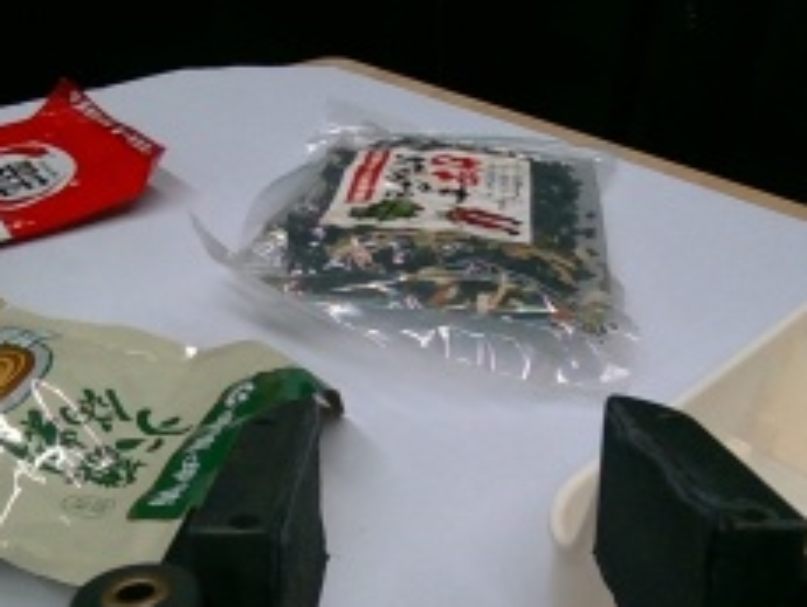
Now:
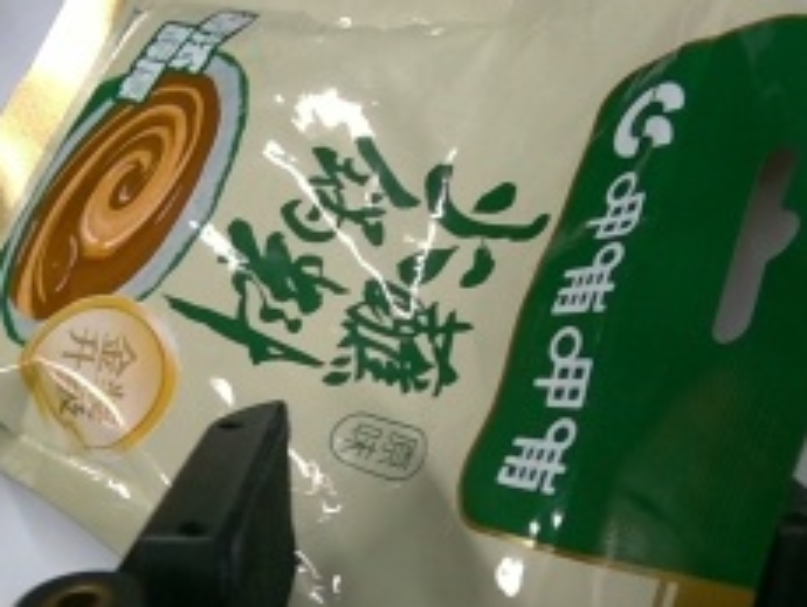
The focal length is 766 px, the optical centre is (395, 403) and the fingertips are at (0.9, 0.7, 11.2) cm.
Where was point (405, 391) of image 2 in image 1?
[107, 487]
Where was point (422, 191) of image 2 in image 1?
[135, 416]
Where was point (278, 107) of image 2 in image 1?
[67, 369]
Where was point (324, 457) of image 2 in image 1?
[59, 509]
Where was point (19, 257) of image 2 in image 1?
out of view
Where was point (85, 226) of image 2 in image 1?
out of view
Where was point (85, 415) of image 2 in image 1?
out of view
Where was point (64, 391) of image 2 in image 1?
out of view
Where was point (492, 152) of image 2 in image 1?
[172, 405]
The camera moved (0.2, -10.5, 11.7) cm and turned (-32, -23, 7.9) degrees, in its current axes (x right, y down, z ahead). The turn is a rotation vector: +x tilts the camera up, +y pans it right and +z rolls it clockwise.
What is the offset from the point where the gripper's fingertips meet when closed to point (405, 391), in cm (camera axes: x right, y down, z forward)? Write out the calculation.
In image 1: (107, 487)
Lens distortion: small
With the camera's turn undone = (107, 487) rotated by (32, 23, -7.9) degrees = (406, 58)
Parallax in y = 58 - 391 = -333 px
Pixels from centre = 58 - 403 = -345 px
Depth = (focal length * move down - pixels from centre * move ahead) / parallax = (766 * (-10.5) - (-345) * 11.7) / (-333) = (-8043 - (-4036.5)) / (-333) = -4006.5 / (-333) = 12.0 cm
Right of the camera = (x - centre x) * depth / focal length = (405 - 395) * 12.0 / 766 = 0.2 cm
Down from the camera = (y - centre y) * depth / focal length = (391 - 403) * 12.0 / 766 = -0.2 cm
Offset = (right, down, depth) - fingertips = (0.2, -0.2, 12.0) - (0.9, 0.7, 11.2) = (-0.7, -0.9, 0.8) cm
Between the fingers? maybe
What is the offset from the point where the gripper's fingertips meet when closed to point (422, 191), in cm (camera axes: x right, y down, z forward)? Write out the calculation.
In image 1: (135, 416)
Lens distortion: small
With the camera's turn undone = (135, 416) rotated by (32, 23, -7.9) degrees = (417, -30)
Parallax in y = -30 - 191 = -221 px
Pixels from centre = -30 - 403 = -433 px
Depth = (focal length * move down - pixels from centre * move ahead) / parallax = (766 * (-10.5) - (-433) * 11.7) / (-221) = (-8043 - (-5066.1)) / (-221) = -2976.9 / (-221) = 13.5 cm
Right of the camera = (x - centre x) * depth / focal length = (422 - 395) * 13.5 / 766 = 0.5 cm
Down from the camera = (y - centre y) * depth / focal length = (191 - 403) * 13.5 / 766 = -3.7 cm
Offset = (right, down, depth) - fingertips = (0.5, -3.7, 13.5) - (0.9, 0.7, 11.2) = (-0.4, -4.4, 2.3) cm
Between the fingers? no
